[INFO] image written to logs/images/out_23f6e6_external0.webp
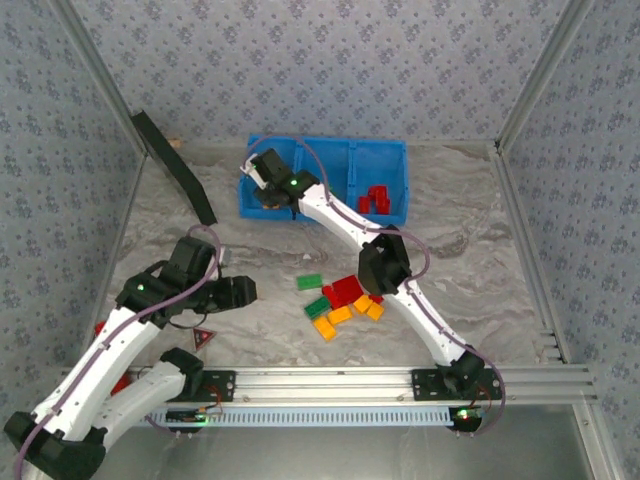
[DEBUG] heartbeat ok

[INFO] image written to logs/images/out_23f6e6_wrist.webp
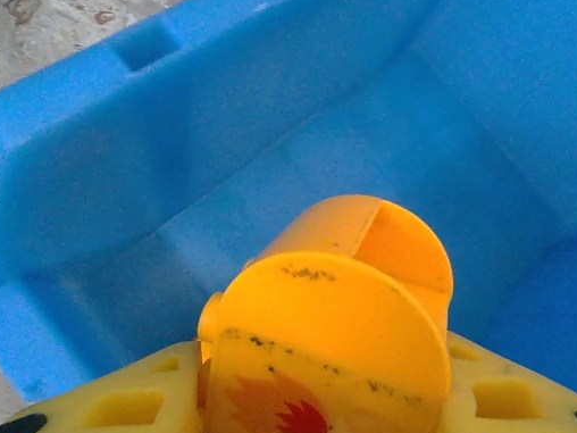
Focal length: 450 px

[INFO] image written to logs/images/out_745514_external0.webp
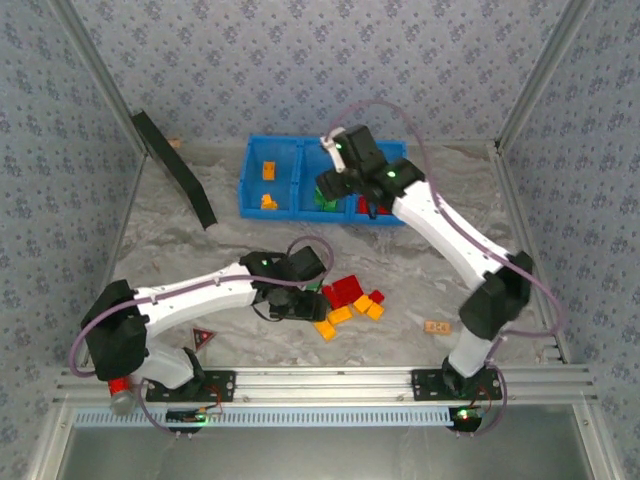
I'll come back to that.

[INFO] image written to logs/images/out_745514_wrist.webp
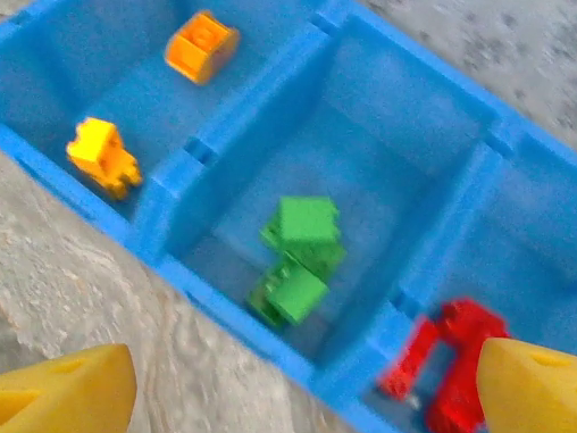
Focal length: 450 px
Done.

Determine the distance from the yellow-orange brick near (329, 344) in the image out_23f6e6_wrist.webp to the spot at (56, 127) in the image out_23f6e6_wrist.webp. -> The vector from the yellow-orange brick near (329, 344) in the image out_23f6e6_wrist.webp to the spot at (56, 127) in the image out_23f6e6_wrist.webp has a length of 6.1 centimeters.
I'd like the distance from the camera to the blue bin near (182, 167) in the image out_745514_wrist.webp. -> The depth of the blue bin near (182, 167) in the image out_745514_wrist.webp is 26.5 centimeters.
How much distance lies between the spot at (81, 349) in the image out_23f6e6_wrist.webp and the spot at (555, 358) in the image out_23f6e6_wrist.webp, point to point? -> The segment joining the spot at (81, 349) in the image out_23f6e6_wrist.webp and the spot at (555, 358) in the image out_23f6e6_wrist.webp has a length of 15.1 centimeters.
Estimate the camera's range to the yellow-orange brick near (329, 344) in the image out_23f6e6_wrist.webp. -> The camera sees the yellow-orange brick near (329, 344) in the image out_23f6e6_wrist.webp at a depth of 6.6 centimeters.
